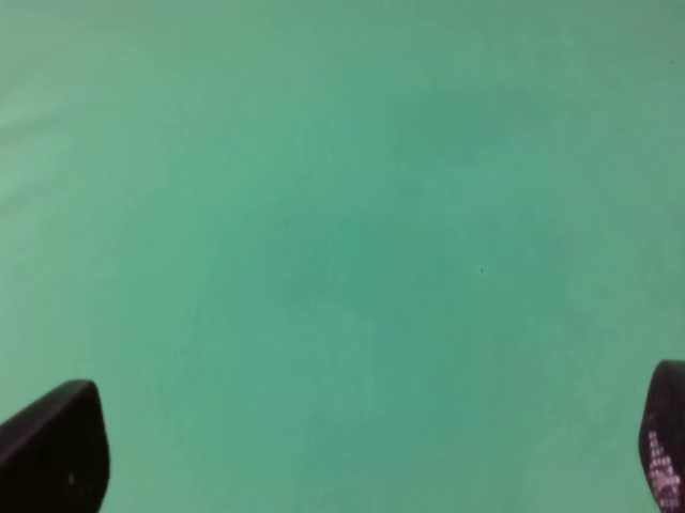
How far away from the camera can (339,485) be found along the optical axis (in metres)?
0.321

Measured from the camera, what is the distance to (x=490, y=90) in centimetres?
43.2

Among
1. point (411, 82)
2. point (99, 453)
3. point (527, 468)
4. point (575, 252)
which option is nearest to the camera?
point (99, 453)

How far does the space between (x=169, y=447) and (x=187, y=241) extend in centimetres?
11.8

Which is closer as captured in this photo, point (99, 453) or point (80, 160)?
point (99, 453)

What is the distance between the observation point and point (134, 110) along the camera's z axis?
430 mm

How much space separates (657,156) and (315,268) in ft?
0.732

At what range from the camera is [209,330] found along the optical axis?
0.359 metres

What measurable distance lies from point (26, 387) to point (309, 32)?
0.952ft

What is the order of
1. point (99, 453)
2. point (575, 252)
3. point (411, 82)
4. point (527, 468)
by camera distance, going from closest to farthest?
1. point (99, 453)
2. point (527, 468)
3. point (575, 252)
4. point (411, 82)

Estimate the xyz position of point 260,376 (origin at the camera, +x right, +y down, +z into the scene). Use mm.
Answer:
(-43, 66, 347)

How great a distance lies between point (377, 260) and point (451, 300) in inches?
1.89

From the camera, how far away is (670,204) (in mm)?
390

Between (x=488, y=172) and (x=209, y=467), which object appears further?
(x=488, y=172)

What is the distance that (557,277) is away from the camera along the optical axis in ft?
1.214

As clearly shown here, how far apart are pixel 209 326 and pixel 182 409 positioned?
0.153 feet

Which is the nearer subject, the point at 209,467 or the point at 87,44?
the point at 209,467

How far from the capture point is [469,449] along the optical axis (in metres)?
0.328

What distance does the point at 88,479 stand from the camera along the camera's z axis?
0.101 m

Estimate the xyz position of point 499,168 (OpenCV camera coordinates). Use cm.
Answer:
(9.8, -5.2, 40.4)

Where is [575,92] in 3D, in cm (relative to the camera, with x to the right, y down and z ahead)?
(15.3, -10.5, 43.0)

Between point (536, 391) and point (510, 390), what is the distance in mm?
14

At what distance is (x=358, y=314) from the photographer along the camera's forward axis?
1.186 feet
